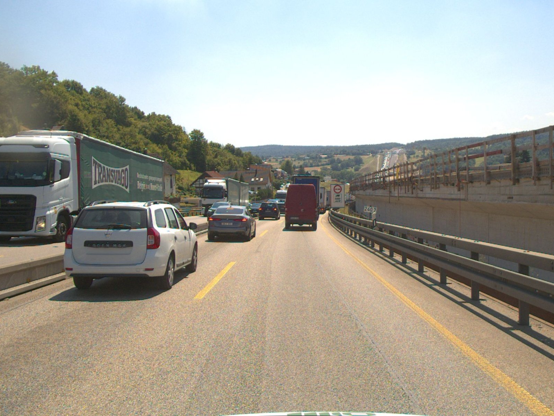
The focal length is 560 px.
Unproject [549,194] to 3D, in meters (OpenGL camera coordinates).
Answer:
(8.52, 0.39, -17.14)

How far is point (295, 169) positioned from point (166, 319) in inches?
1828

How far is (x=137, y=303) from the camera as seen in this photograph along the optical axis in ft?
28.6

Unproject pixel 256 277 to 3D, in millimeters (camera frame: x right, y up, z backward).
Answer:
(-448, -1413, -11974)

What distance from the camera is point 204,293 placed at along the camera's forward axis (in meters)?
9.79

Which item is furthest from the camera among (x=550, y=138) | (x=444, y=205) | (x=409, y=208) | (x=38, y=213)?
(x=409, y=208)

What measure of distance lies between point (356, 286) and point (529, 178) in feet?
35.4

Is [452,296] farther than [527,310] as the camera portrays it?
Yes

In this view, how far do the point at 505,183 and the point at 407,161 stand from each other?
1628 centimetres

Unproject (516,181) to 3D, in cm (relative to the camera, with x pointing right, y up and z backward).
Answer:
(839, 89, -1927)

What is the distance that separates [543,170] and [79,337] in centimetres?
1566

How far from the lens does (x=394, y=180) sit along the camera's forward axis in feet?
138

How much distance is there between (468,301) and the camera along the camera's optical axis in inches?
360

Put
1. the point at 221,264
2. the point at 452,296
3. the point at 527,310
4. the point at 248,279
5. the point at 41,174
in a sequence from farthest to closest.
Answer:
the point at 41,174 > the point at 221,264 > the point at 248,279 > the point at 452,296 > the point at 527,310

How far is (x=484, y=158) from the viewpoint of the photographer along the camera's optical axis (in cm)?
2193

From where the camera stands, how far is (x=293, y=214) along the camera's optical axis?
32.9 metres

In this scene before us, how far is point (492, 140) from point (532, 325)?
1554 centimetres

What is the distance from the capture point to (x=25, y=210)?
69.1ft

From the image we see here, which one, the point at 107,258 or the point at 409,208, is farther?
the point at 409,208

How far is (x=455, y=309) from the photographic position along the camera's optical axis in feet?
27.6

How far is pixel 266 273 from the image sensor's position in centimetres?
1262

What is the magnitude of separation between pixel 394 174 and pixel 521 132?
23.2 m

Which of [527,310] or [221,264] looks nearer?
[527,310]
